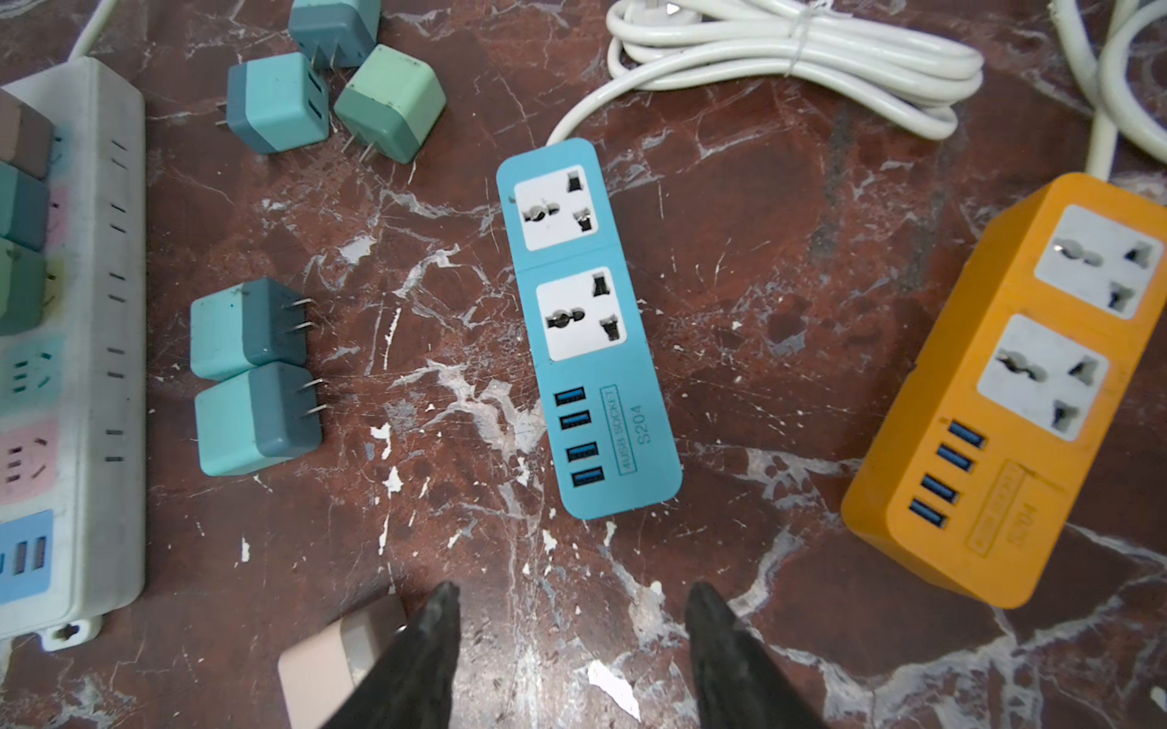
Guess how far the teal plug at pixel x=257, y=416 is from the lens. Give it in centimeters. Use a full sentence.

The teal plug at pixel x=257, y=416 sits 19.3 cm from the camera.

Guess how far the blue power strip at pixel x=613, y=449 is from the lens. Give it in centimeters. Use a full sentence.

The blue power strip at pixel x=613, y=449 sits 16.6 cm from the camera.

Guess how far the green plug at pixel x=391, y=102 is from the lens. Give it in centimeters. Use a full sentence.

The green plug at pixel x=391, y=102 sits 21.9 cm from the camera.

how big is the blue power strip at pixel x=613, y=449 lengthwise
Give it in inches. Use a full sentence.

The overall length of the blue power strip at pixel x=613, y=449 works out to 6.2 in.

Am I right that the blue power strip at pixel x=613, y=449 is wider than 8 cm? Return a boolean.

False

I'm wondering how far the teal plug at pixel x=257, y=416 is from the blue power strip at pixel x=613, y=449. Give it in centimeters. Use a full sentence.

The Euclidean distance from the blue power strip at pixel x=613, y=449 to the teal plug at pixel x=257, y=416 measures 16.6 cm.

